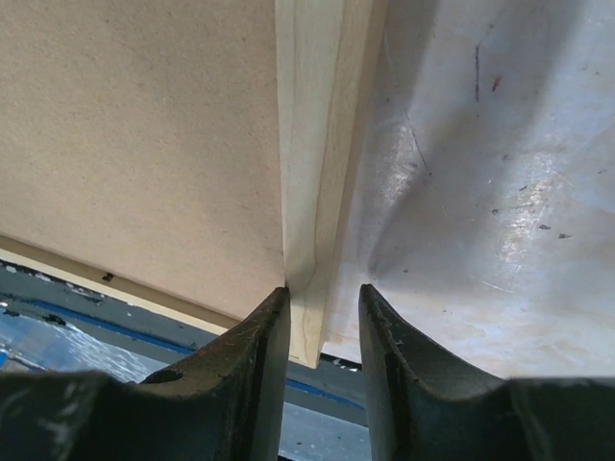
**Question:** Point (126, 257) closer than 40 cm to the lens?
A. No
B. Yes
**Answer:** B.

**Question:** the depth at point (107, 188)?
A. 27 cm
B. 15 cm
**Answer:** B.

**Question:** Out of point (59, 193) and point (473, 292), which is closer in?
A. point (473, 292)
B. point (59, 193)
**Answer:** A.

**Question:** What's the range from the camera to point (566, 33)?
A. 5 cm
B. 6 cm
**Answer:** B.

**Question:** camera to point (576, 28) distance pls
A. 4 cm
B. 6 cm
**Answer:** B.

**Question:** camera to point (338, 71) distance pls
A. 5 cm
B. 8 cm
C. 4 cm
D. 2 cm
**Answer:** B.

